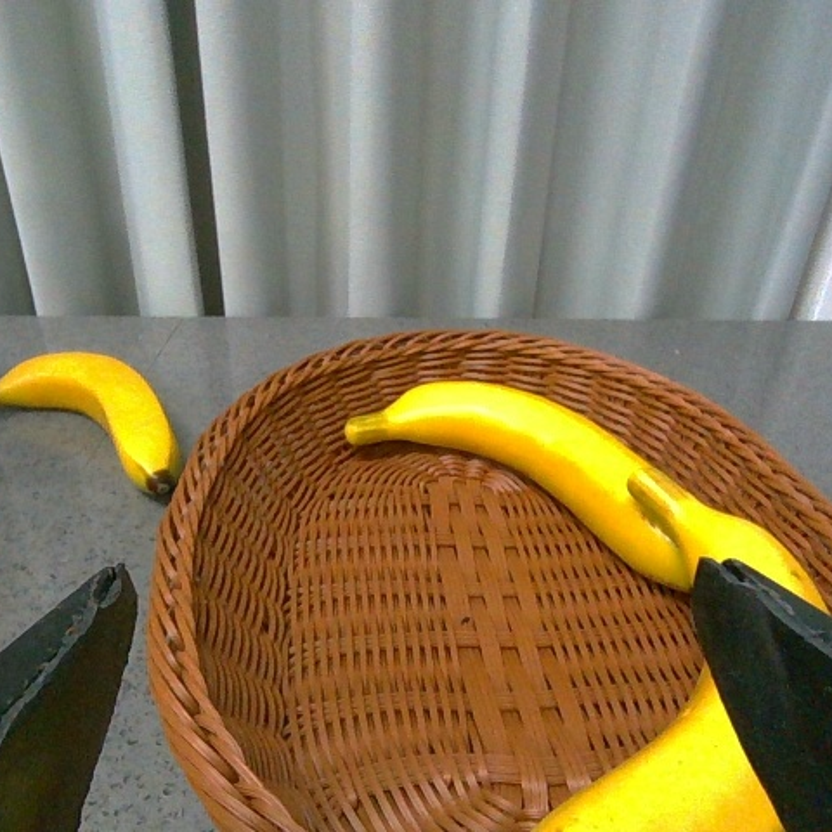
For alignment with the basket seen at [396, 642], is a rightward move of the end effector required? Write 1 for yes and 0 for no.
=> 1
